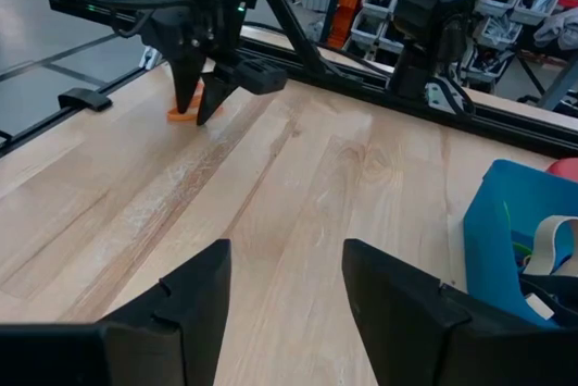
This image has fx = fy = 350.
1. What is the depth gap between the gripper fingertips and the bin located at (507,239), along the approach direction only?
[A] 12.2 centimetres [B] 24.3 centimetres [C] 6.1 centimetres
A
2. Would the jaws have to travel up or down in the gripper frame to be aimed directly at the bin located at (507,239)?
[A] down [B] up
A
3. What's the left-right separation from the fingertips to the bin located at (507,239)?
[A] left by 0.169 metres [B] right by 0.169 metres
B
